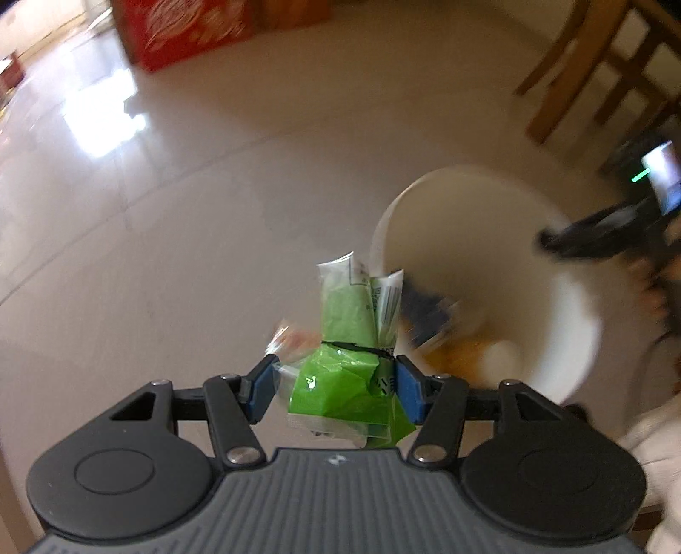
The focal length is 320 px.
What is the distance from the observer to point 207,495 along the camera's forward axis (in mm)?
46

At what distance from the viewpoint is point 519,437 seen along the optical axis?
0.061 metres

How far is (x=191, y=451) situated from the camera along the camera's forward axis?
5.6cm

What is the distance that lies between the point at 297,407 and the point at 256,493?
7.5cm

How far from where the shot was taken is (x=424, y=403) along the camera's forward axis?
0.319ft

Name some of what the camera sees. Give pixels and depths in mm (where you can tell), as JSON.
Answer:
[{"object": "glossy beige tiled floor", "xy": [191, 222]}, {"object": "smooth white plastic bin", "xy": [566, 307]}, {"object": "crumpled green carton", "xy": [340, 375], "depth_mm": 122}]

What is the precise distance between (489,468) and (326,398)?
7.9 cm

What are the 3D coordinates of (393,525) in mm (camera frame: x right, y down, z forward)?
(8, 41, 42)

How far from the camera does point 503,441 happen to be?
6.0cm

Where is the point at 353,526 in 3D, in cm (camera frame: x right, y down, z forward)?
(0.1, 4.0, 4.2)

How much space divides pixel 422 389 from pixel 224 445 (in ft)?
0.222

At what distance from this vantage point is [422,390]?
0.102 m

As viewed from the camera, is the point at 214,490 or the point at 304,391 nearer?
the point at 214,490

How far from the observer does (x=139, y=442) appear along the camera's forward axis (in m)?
0.055

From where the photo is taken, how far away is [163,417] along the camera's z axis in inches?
2.76

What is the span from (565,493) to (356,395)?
0.296 feet

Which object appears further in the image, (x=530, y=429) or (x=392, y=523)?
(x=530, y=429)

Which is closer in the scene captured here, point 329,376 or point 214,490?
point 214,490
